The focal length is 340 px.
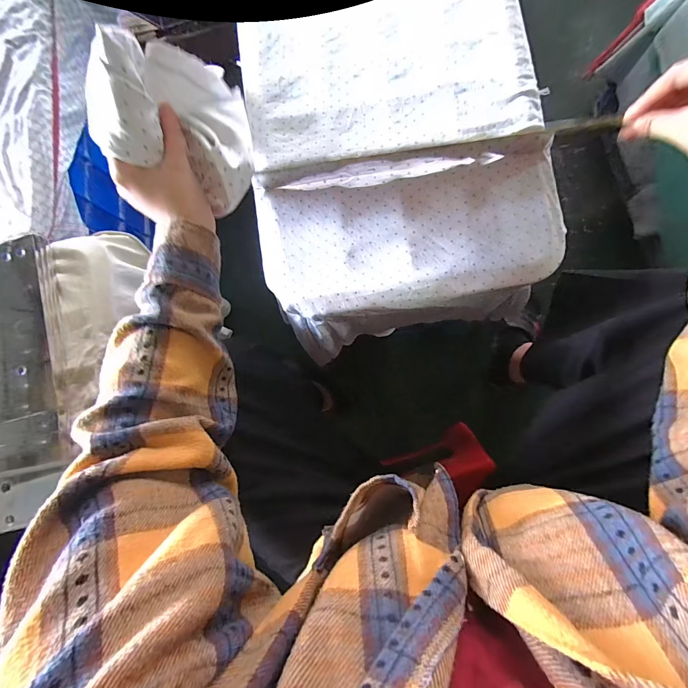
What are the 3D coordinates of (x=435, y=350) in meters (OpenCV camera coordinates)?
(0.236, 0.017, 0.871)

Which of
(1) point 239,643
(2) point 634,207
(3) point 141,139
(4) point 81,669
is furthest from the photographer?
(2) point 634,207

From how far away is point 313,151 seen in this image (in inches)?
20.16

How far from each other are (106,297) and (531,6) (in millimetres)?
1351

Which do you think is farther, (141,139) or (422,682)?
(141,139)

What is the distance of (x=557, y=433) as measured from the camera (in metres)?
0.463

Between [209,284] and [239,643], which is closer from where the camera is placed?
[239,643]

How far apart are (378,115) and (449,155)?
5.03 inches

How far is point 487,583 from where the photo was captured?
221mm

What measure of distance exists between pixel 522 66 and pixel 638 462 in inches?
21.52

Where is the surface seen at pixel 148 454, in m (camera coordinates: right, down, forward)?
(-0.161, 0.091, 0.277)

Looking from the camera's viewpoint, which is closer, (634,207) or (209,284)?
(209,284)

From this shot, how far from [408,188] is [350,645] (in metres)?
0.508

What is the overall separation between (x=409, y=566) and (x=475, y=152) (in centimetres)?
51.3

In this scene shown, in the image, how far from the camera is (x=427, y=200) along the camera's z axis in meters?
0.487

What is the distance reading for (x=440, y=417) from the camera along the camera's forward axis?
0.863m

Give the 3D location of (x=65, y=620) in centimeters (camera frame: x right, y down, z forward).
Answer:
(-15.0, 14.9, 18.1)

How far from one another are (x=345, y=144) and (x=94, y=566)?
21.96 inches

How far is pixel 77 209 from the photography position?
2.027 feet

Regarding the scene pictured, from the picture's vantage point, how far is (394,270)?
0.478 metres

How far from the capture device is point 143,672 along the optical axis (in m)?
0.149

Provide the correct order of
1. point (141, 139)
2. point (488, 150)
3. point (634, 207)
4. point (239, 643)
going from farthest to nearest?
point (634, 207), point (488, 150), point (141, 139), point (239, 643)

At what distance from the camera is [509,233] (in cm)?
46.5
